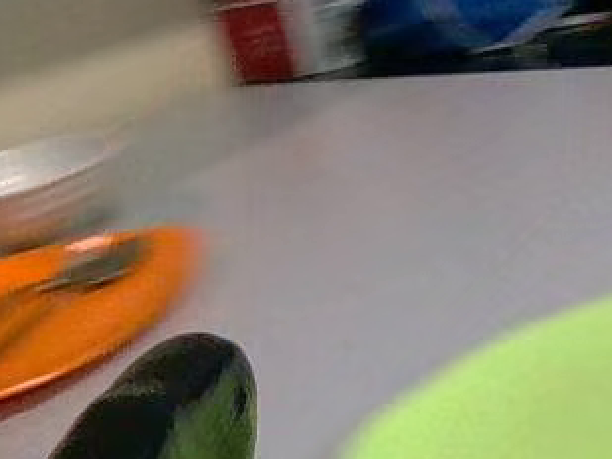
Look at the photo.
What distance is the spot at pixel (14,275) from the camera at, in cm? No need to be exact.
about 58 cm

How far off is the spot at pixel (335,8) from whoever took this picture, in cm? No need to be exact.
about 105 cm

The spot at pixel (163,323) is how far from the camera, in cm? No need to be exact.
about 47 cm

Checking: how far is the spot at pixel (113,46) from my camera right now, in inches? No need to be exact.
about 41 in

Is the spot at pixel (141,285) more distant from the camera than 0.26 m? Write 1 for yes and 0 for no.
1

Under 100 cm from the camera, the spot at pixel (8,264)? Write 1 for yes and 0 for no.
1

